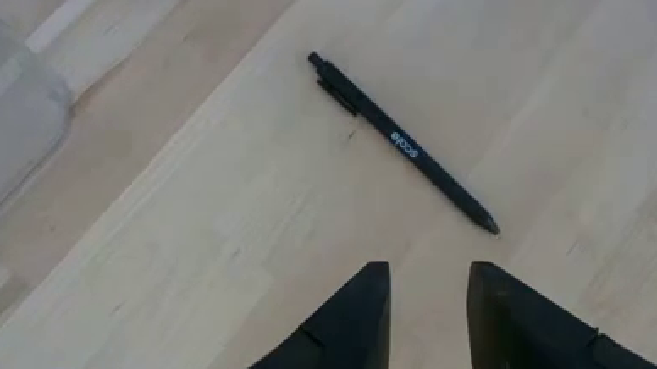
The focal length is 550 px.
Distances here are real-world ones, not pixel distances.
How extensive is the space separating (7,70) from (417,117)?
226 mm

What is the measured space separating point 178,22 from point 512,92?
19.7cm

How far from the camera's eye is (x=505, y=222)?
1.013 ft

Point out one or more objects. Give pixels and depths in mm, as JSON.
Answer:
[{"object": "black pen", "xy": [403, 143], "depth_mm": 311}]

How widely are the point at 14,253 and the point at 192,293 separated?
0.093m

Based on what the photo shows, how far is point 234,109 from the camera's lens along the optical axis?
0.314 metres

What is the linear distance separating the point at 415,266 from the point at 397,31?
13.8 cm

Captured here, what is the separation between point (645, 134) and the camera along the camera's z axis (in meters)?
0.319

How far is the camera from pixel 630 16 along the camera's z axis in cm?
33.0

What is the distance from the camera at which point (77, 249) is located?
0.986ft

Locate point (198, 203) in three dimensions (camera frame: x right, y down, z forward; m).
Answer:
(-0.069, 0.011, 0.306)

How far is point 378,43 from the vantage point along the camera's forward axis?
1.058 ft

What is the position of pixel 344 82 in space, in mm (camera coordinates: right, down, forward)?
(10, -58, 315)

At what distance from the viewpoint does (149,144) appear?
0.310m

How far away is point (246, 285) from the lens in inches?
11.82
